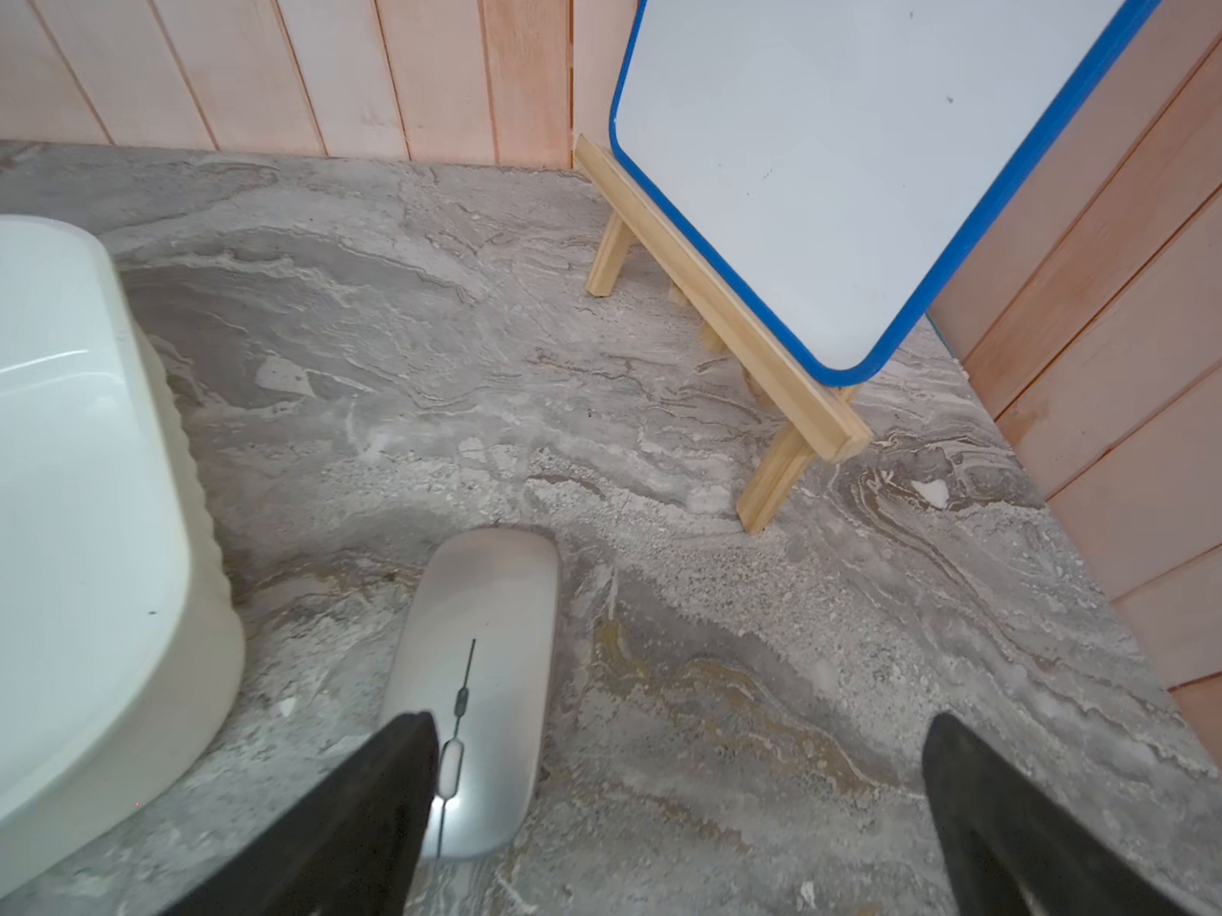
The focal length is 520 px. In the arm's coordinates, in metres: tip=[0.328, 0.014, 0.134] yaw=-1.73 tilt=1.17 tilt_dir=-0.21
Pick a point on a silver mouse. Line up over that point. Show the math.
Silver mouse: pixel (481, 685)
Spot straight below the gripper: (641, 825)
Error right in the picture ≈ -0.063 m
Error up in the picture ≈ 0.039 m
Picture right, in the arm's axes = (cos(yaw), sin(yaw)) = (cos(-1.73), sin(-1.73)) = (-0.159, -0.987)
Picture up, in the arm's axes = (-sin(yaw), cos(yaw)) = (0.987, -0.159)
Move = error right × picture right + error up × picture up = -0.063 × (-0.159, -0.987) + 0.039 × (0.987, -0.159) = (0.049, 0.056) m
Goal = tip + move = (0.328, 0.014) + (0.049, 0.056) = (0.377, 0.070) m
Length of the move = √(0.049² + 0.056²) = 0.074 m
Lined up before the move (within 0.02 m)? 0.074 ≥ 0.02, so no
